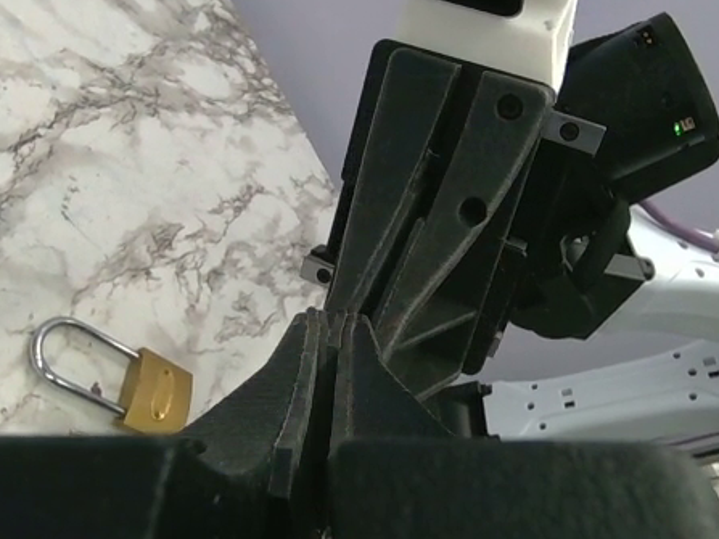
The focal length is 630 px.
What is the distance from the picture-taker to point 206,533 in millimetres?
45

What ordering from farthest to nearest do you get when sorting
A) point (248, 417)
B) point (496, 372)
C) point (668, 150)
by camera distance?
point (496, 372) > point (668, 150) > point (248, 417)

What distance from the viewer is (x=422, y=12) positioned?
8.04 inches

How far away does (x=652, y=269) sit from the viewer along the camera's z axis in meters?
0.32

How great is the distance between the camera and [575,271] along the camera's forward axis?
30.2 centimetres

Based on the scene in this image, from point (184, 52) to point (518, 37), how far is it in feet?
1.65

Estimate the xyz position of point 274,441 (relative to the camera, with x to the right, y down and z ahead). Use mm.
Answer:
(-10, 20, 76)

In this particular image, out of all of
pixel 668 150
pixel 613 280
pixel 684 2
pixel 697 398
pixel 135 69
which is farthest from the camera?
pixel 684 2

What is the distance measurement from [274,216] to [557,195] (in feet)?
1.52

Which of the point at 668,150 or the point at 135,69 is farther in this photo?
the point at 135,69

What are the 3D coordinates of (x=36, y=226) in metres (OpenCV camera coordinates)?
(-0.210, -0.028, 0.408)

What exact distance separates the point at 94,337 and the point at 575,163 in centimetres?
32.1

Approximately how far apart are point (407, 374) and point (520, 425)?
0.33m

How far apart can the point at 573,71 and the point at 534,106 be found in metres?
0.09

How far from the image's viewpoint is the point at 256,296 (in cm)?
57.3

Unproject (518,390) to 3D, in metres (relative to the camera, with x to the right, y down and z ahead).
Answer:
(0.131, 0.098, 0.519)

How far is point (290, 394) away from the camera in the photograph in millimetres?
93

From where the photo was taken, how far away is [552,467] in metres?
0.03

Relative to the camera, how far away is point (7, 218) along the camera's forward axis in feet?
1.28

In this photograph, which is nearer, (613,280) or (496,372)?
(613,280)

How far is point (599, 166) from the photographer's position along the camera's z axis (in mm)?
264

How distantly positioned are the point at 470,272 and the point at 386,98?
0.203ft

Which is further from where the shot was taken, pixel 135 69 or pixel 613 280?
pixel 135 69
